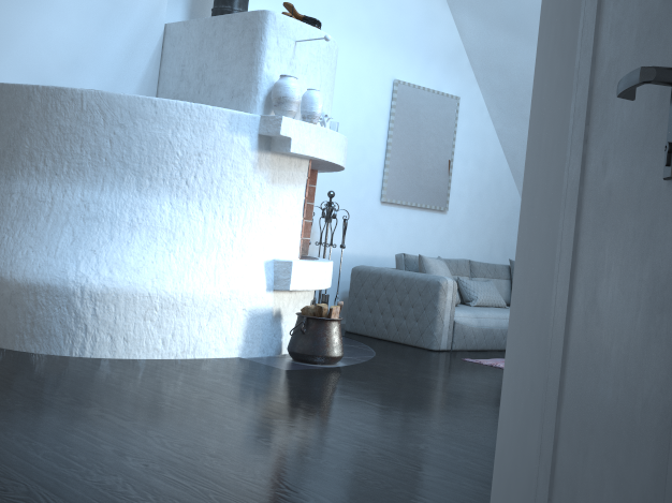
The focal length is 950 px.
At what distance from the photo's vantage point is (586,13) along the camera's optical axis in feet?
6.62

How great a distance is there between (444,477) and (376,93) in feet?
19.1

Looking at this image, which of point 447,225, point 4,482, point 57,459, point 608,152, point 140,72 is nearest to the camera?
point 608,152

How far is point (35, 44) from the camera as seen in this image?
6.45 meters

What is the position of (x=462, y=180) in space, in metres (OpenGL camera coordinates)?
(1.32, 0.74, -9.91)

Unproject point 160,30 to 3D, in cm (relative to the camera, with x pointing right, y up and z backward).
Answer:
(-132, 167, -709)

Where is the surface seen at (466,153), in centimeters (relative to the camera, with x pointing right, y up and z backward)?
(137, 103, -992)

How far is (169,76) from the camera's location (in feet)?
23.1

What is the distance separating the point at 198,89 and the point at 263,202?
1.04m

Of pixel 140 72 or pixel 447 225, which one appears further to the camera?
pixel 447 225

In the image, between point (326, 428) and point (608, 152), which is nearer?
point (608, 152)

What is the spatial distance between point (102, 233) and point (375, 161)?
12.5 ft

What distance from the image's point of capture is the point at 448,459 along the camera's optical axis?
155 inches

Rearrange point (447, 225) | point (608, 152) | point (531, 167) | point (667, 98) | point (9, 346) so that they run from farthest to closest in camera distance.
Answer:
point (447, 225), point (9, 346), point (531, 167), point (608, 152), point (667, 98)

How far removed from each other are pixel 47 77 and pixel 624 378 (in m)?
5.79

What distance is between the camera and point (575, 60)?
6.86ft

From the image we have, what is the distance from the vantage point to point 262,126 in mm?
6262

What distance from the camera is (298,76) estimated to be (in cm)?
656

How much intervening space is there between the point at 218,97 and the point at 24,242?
170 cm

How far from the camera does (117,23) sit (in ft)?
22.5

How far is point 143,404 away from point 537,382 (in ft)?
8.33

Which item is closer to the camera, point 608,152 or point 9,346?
point 608,152

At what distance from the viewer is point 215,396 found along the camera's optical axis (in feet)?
15.6
